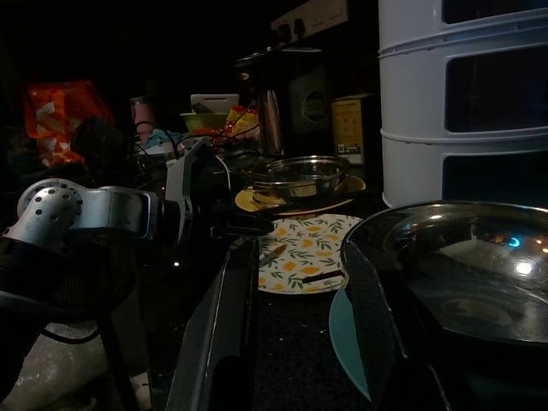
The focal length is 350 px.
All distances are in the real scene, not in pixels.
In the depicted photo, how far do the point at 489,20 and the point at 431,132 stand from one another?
118 mm

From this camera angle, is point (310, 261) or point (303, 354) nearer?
point (303, 354)

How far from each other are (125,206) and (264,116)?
48.0cm

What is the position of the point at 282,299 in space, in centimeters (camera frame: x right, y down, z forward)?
(1.0, 9.3, 32.1)

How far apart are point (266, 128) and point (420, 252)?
1.823 feet

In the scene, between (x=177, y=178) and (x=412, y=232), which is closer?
(x=412, y=232)

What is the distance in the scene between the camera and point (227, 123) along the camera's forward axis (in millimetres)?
1190

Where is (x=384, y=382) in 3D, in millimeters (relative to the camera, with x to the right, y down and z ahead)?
(23, 37, 70)

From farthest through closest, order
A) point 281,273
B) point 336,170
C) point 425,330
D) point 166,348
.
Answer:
point 336,170 → point 281,273 → point 166,348 → point 425,330

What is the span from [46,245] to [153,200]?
0.099 metres

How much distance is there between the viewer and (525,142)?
356 mm

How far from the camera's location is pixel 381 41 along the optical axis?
42.9cm

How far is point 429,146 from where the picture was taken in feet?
1.306

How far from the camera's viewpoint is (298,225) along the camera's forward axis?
47.7cm

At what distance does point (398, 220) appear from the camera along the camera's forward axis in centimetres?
27.0

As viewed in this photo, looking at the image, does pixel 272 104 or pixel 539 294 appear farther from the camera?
pixel 272 104

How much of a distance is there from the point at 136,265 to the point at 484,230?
359 millimetres

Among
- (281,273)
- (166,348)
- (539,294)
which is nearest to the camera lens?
(539,294)

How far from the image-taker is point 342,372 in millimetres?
234

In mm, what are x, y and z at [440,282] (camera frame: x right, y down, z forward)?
(118, 58, 239)

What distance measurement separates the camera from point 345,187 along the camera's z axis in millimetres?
560

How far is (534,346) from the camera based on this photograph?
0.142 m

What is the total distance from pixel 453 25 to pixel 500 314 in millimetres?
286
